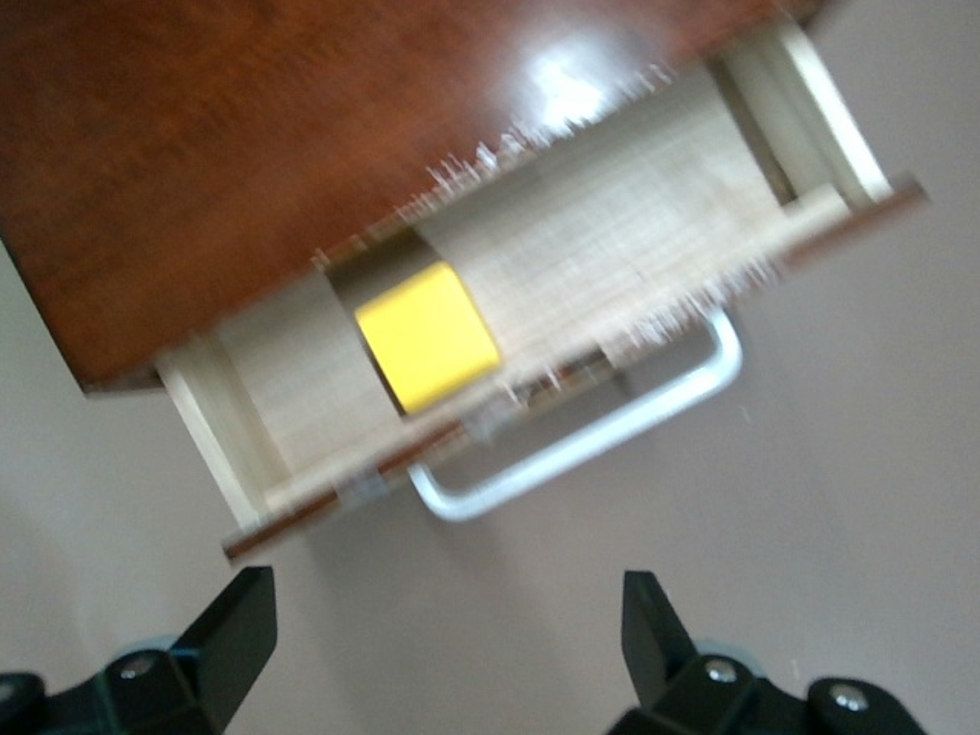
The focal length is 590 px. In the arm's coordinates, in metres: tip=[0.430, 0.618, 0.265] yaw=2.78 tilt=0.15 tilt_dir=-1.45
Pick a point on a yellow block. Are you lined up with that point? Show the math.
Yellow block: pixel (427, 336)
Spot straight below the gripper: (486, 499)
Error right in the picture ≈ -0.024 m
Error up in the picture ≈ 0.077 m
Picture right, in the arm's axes = (cos(yaw), sin(yaw)) = (cos(2.78), sin(2.78)) = (-0.935, 0.354)
Picture up, in the arm's axes = (-sin(yaw), cos(yaw)) = (-0.354, -0.935)
Move = error right × picture right + error up × picture up = -0.024 × (-0.935, 0.354) + 0.077 × (-0.354, -0.935) = (-0.005, -0.080) m
Target = tip + move = (0.430, 0.618) + (-0.005, -0.080) = (0.425, 0.538) m
Length of the move = √((-0.005)² + (-0.080)²) = 0.080 m
Lined up (within 0.02 m)? 0.080 ≥ 0.02, so no
